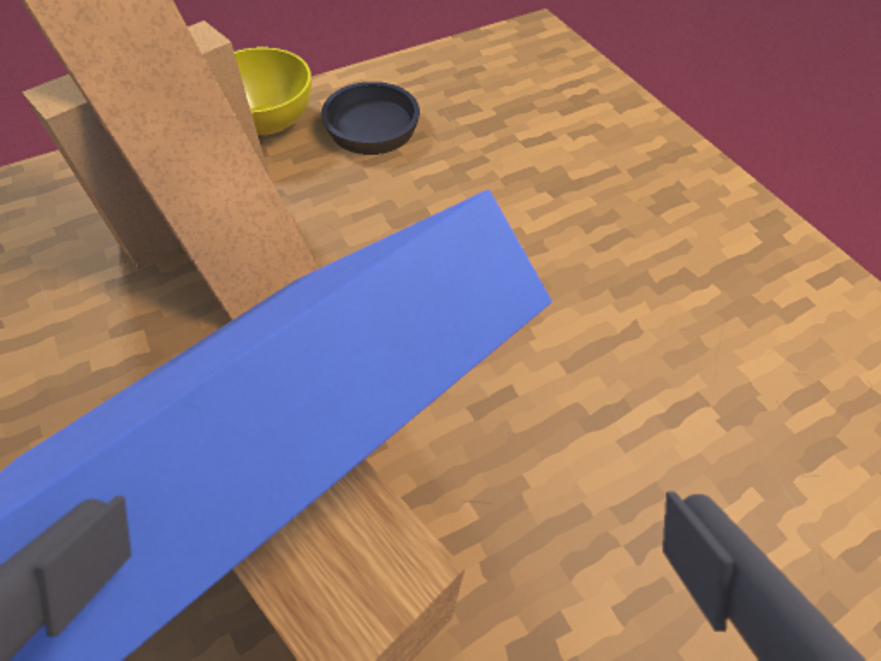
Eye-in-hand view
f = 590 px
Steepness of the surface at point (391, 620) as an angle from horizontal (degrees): 0°
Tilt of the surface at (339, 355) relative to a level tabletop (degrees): 40°
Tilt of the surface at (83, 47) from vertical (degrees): 35°
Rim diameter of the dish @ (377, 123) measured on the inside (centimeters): 7 cm
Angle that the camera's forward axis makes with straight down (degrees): 34°
